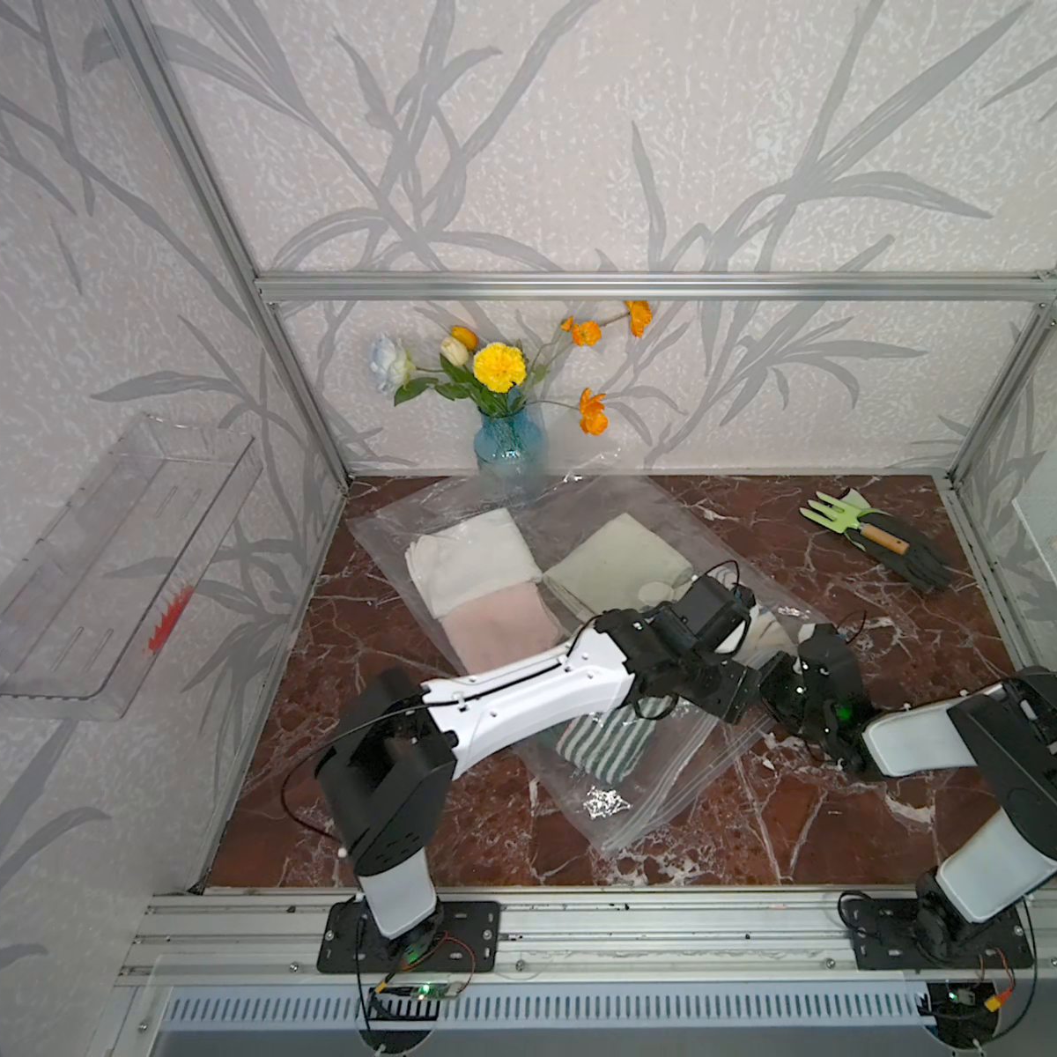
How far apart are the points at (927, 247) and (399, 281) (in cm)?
77.9
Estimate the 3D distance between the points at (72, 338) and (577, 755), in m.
0.737
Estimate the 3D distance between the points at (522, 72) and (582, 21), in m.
0.089
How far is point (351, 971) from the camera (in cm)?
72.7
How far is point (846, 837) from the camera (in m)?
0.827
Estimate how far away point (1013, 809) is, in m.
0.495
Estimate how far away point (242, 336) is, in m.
0.971
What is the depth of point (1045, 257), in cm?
95.2
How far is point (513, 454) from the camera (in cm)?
111.0
